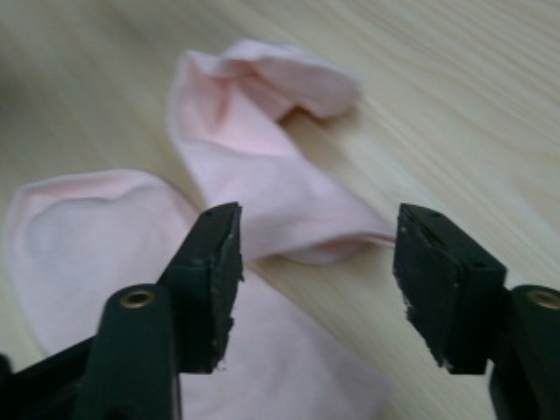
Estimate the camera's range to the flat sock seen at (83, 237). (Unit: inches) The flat sock seen at (83, 237) has a depth from the camera of 6.7 in.
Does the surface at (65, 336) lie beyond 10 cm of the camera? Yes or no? yes
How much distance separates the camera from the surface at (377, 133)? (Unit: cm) Along the camera's viewing axis, the surface at (377, 133) is 18.0 cm out.
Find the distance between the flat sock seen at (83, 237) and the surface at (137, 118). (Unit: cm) In the real scene, the flat sock seen at (83, 237) and the surface at (137, 118) are separated by 6.6 cm, point to point.
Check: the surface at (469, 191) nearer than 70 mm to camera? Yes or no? no
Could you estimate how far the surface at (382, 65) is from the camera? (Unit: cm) From where the picture was taken, the surface at (382, 65) is about 19.7 cm away.
